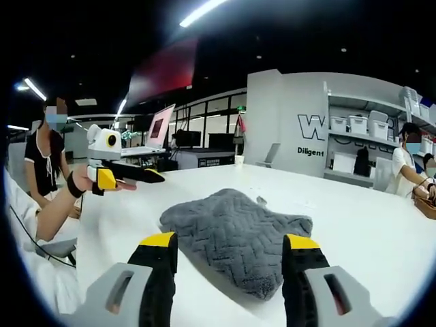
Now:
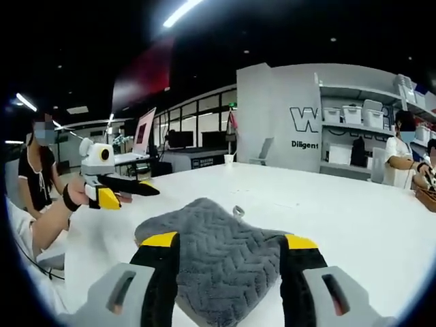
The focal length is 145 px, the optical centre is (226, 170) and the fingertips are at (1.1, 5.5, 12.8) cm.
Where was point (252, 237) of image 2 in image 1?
[277, 220]
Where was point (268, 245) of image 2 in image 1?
[292, 226]
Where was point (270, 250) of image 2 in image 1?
[294, 230]
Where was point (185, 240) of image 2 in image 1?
[221, 221]
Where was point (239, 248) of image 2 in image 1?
[268, 228]
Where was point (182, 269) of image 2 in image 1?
[223, 245]
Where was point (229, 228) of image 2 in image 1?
[256, 213]
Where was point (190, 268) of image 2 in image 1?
[232, 242]
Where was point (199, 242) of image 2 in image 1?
[235, 222]
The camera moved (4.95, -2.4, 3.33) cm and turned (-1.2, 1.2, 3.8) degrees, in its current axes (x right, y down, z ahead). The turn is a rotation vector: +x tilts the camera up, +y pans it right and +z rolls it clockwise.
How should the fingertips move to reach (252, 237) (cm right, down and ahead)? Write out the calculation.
In image 1: (277, 220)
Lens distortion: too large to triangulate
Depth by eye ≈ 19.8 cm
Right of the camera ≈ 4.0 cm
Down from the camera ≈ 10.1 cm
From the fingertips = (right, down, depth) - fingertips = (4.0, 10.1, 19.8) - (1.1, 5.5, 12.8) = (2.9, 4.6, 7.0) cm
Is that point where the fingertips would close? no
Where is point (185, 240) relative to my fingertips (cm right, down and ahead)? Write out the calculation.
In image 1: (221, 221)
Lens distortion: too large to triangulate
Depth by eye ≈ 17.4 cm
Right of the camera ≈ -5.5 cm
Down from the camera ≈ 9.6 cm
From the fingertips = (right, down, depth) - fingertips = (-5.5, 9.6, 17.4) - (1.1, 5.5, 12.8) = (-6.6, 4.1, 4.6) cm
Is that point where the fingertips would close? no
